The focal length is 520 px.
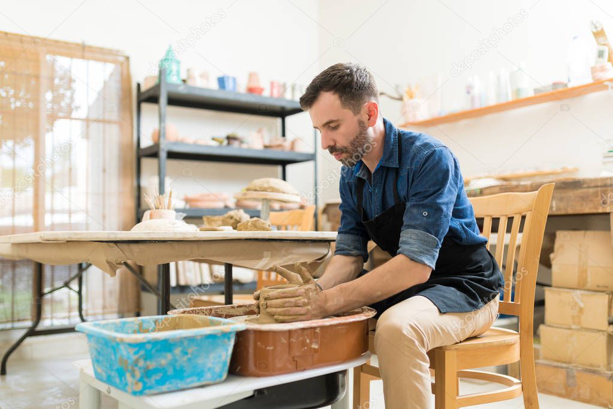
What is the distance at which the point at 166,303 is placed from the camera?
6.98ft

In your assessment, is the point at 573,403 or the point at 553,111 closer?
the point at 573,403

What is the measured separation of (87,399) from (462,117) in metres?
3.50

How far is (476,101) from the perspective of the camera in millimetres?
3809

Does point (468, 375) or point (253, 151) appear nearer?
point (468, 375)

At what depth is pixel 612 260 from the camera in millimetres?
2453

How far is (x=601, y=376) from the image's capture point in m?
2.38

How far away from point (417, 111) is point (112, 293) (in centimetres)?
291

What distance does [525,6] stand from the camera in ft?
11.9

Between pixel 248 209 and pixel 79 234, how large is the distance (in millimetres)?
2991

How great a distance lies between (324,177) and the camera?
5.54m

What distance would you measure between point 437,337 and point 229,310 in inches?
21.0

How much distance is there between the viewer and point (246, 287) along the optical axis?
454cm

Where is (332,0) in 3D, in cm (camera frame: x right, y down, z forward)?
(28, -213, 549)

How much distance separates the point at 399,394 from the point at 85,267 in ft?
10.4

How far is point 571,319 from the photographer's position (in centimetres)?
255

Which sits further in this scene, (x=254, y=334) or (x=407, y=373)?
(x=407, y=373)

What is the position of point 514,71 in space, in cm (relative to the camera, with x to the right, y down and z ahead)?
(141, -90, 355)

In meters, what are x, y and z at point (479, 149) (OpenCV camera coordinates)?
(1.29, -0.41, 3.91)

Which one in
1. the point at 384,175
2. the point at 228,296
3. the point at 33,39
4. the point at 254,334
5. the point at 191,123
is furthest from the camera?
the point at 191,123

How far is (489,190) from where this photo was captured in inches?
117

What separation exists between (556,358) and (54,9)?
4.29m

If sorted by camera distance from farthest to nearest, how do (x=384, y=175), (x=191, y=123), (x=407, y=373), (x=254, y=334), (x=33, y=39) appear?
1. (x=191, y=123)
2. (x=33, y=39)
3. (x=384, y=175)
4. (x=407, y=373)
5. (x=254, y=334)
